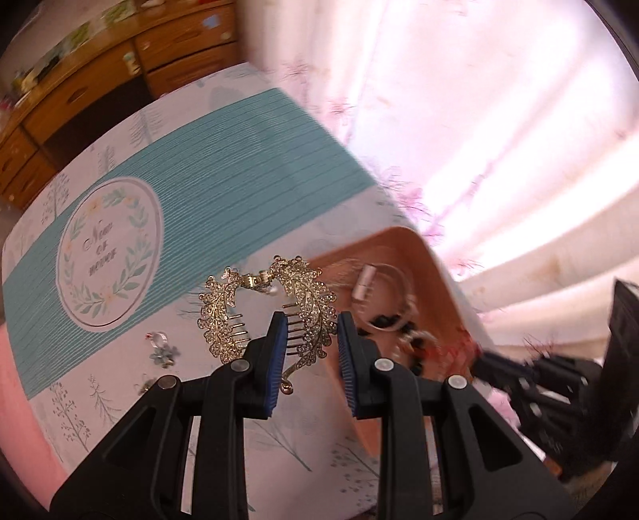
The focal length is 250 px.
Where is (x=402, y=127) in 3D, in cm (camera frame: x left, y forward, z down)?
(-13.4, 31.9, -18.7)

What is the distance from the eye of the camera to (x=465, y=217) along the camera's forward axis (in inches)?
11.21

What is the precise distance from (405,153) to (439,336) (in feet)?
0.94

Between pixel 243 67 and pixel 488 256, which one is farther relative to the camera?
pixel 243 67

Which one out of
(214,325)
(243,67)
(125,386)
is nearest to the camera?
(214,325)

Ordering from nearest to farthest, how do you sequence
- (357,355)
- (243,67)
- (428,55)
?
1. (357,355)
2. (428,55)
3. (243,67)

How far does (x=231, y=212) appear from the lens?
0.25m

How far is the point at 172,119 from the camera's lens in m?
0.29

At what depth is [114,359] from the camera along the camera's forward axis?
184 millimetres

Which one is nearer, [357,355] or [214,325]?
[357,355]

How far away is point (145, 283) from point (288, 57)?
23.36 inches

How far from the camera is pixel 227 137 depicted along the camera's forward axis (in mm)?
288

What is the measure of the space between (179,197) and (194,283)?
10.7 cm

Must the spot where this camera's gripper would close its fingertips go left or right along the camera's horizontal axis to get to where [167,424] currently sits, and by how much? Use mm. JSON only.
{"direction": "left", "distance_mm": 40}

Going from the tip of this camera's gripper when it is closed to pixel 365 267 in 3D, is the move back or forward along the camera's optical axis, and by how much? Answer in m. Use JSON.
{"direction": "forward", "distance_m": 0.085}

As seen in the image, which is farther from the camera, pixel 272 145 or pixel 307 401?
pixel 272 145

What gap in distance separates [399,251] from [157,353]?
0.27m

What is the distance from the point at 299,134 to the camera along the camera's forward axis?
0.981 ft

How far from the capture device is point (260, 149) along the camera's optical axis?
0.934ft

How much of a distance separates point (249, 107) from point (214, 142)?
83 mm

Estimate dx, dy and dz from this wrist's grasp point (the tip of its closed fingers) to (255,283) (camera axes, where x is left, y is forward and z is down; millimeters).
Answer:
(35, 14, -16)

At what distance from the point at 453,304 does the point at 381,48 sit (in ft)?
1.04

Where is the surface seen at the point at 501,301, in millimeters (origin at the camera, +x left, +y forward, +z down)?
(-247, 247, 66)

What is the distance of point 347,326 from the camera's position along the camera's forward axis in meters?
0.10

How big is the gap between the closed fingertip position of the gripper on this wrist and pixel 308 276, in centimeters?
2.3

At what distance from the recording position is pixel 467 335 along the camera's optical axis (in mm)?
191

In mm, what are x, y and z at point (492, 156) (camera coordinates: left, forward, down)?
(-250, 257, -133)
